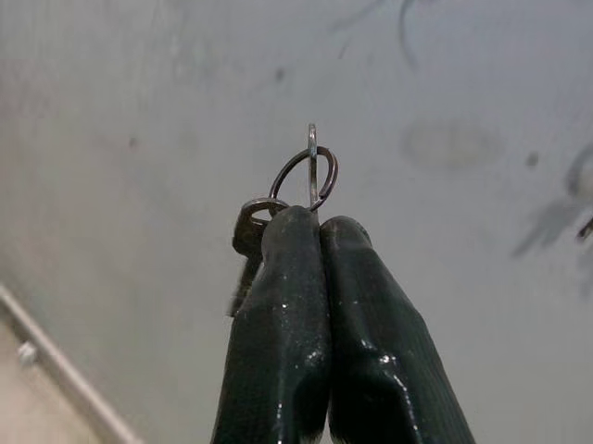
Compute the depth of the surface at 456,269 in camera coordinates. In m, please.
0.328 m
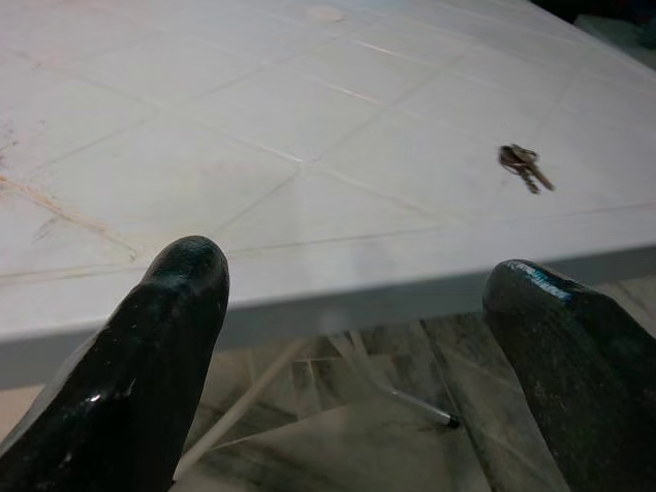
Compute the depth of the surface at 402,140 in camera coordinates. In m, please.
0.318 m
